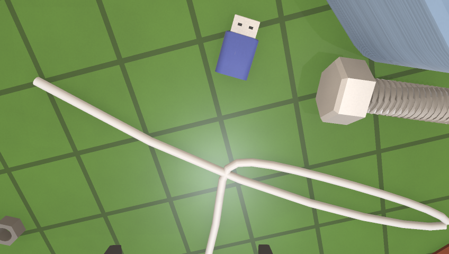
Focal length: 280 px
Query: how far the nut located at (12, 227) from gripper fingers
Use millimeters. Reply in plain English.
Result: Distance is 130 mm.
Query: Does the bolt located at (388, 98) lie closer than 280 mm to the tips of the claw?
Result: Yes.
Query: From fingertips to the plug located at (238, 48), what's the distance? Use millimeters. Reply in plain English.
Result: roughly 106 mm
